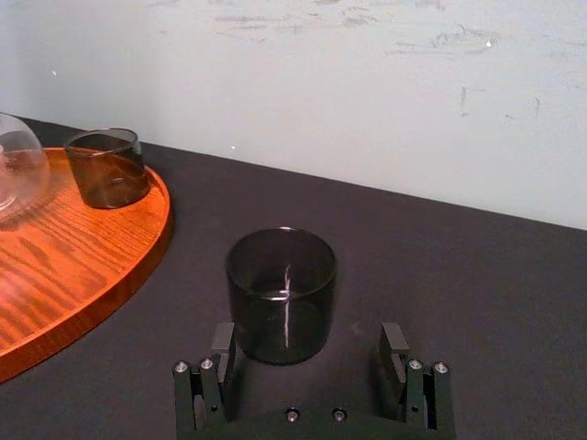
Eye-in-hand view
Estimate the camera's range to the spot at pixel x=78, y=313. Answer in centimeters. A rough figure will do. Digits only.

22

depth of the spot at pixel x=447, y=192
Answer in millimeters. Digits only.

390

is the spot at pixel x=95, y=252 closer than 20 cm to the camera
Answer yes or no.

No

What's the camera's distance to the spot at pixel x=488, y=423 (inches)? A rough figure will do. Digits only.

7

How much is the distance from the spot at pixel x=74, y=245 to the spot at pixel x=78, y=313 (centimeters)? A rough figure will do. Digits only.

11

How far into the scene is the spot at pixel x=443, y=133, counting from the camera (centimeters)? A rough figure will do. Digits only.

36

